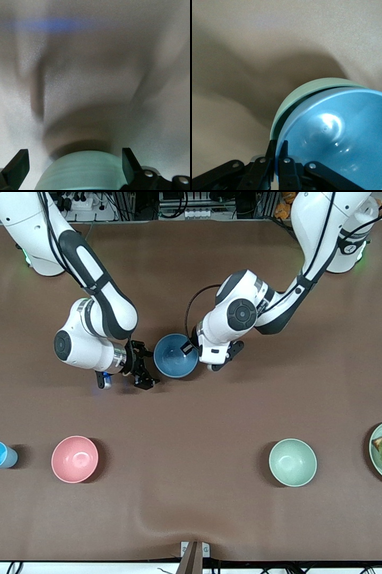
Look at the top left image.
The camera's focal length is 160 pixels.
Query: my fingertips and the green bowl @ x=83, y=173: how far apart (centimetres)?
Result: 3 centimetres
